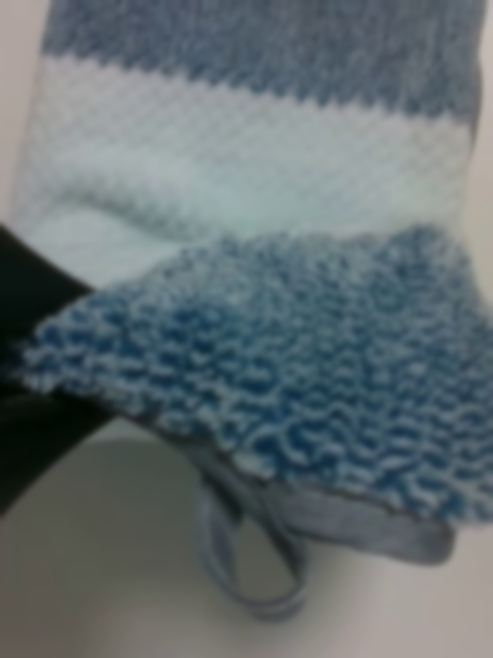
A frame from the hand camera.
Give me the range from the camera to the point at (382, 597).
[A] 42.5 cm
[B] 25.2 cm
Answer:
[B] 25.2 cm
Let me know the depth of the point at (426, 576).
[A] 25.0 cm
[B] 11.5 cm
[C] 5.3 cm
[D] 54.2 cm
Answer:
[A] 25.0 cm
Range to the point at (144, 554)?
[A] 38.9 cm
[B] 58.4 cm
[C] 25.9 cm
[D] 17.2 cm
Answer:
[C] 25.9 cm
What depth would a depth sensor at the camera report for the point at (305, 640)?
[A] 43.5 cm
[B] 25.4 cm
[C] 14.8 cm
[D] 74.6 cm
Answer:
[B] 25.4 cm
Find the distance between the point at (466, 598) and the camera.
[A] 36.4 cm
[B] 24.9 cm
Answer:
[B] 24.9 cm
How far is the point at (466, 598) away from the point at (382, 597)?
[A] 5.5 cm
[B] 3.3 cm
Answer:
[B] 3.3 cm
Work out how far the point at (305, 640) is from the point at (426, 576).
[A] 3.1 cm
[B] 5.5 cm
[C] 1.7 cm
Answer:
[B] 5.5 cm
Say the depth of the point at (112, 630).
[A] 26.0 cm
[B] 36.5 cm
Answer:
[A] 26.0 cm
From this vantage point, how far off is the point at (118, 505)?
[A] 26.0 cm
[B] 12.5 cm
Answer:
[A] 26.0 cm
